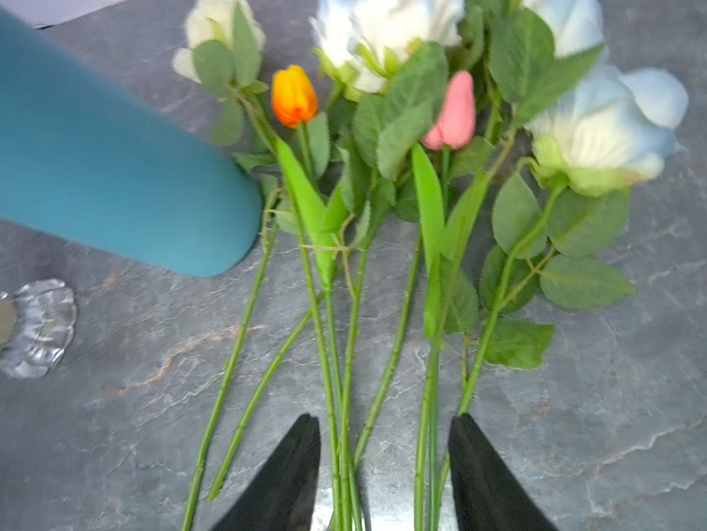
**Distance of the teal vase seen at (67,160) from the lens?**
5.5 inches

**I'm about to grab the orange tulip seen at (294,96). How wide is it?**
1.4 inches

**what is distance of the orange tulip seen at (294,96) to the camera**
9.1 inches

